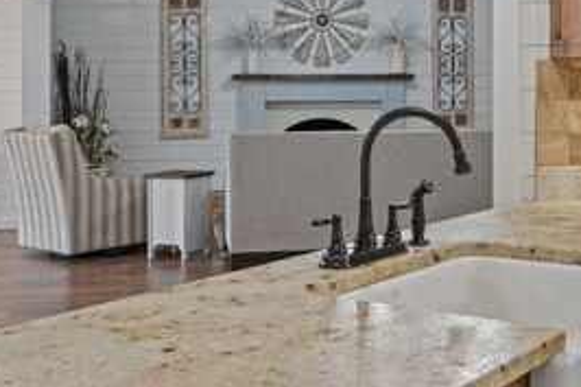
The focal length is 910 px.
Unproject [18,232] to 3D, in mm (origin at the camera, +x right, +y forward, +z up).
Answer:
(-2131, 7647, -286)

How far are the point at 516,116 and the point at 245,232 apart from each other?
3281mm

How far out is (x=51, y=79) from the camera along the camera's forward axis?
8156mm

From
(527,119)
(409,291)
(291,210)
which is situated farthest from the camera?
(291,210)

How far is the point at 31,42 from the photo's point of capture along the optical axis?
26.9 ft

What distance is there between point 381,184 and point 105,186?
240 centimetres

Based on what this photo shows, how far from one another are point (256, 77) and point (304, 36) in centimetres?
61

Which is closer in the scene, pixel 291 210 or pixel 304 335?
pixel 304 335

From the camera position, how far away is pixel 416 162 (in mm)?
5573

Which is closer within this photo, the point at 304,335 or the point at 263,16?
the point at 304,335

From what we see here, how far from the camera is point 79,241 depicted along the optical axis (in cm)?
687

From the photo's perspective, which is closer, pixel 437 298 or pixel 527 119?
pixel 437 298

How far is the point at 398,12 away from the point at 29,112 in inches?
136

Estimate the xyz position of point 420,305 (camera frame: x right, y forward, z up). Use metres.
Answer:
(0.28, 1.93, -0.23)

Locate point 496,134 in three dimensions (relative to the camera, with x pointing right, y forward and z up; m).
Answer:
(0.65, 2.82, 0.18)

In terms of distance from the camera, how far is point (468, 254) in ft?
6.88

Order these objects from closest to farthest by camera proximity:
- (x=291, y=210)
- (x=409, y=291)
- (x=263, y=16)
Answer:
(x=409, y=291), (x=291, y=210), (x=263, y=16)

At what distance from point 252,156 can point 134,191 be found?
1.70 meters

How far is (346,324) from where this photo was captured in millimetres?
1424

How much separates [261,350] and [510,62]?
1.76 meters

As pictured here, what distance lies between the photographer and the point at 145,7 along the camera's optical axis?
8.48 m

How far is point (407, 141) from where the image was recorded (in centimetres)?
551

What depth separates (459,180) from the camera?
5331 mm
